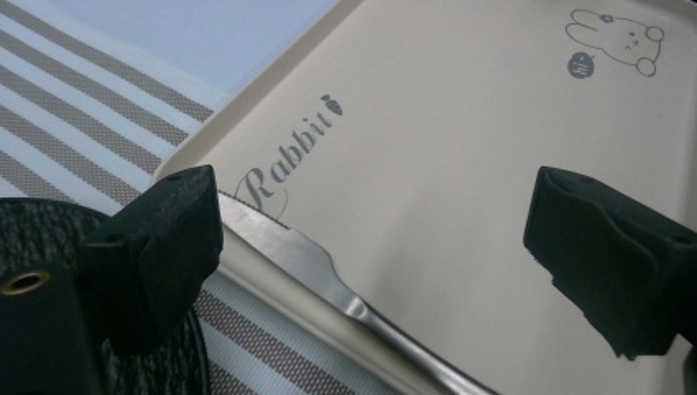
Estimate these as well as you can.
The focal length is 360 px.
What depth does the camera see point 466,264 at?
Answer:
18.6 centimetres from the camera.
Is point 615,142 or point 311,331 the nearer one?
Answer:
That's point 311,331.
Determine whether point 355,277 is located at a distance greater than 10 centimetres from the camera. Reply YES or NO.
Answer:
YES
Depth estimate for point 408,246, please.
Answer:
Point 408,246 sits about 18.9 centimetres away.
What's the distance to point 308,300 from the camera position?
Answer:
Close to 17.1 centimetres.
At what distance from the camera does point 393,364 appear?
Answer:
Around 15.8 centimetres.
